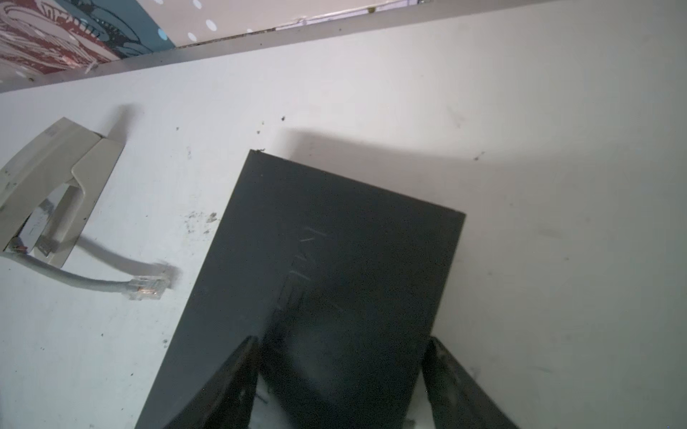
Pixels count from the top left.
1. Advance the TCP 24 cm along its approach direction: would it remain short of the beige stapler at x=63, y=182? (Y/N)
N
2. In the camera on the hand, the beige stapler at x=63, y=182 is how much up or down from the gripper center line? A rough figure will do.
3 cm up
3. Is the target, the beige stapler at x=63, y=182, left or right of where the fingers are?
Left
